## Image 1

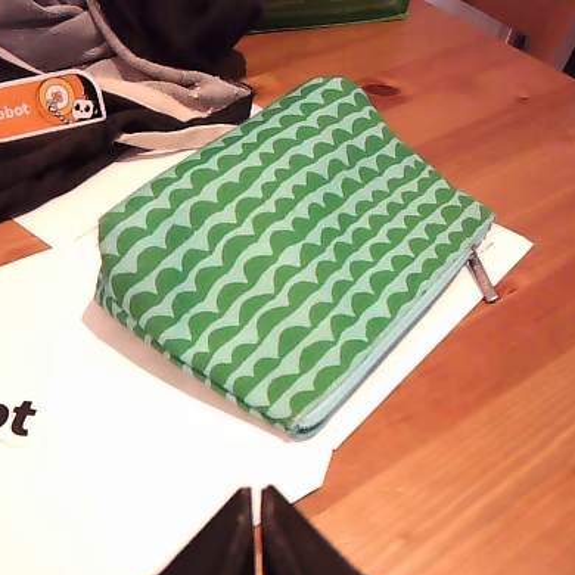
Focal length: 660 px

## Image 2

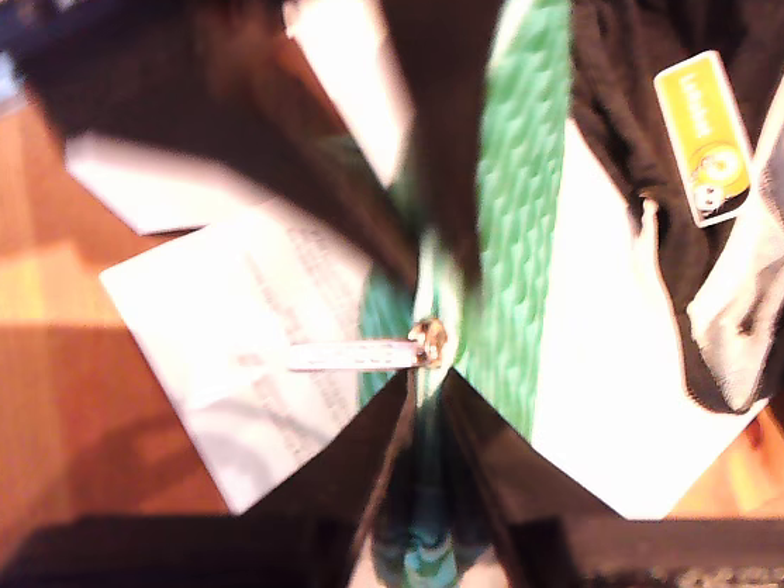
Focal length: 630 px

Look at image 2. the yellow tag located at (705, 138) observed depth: 36.8 centimeters
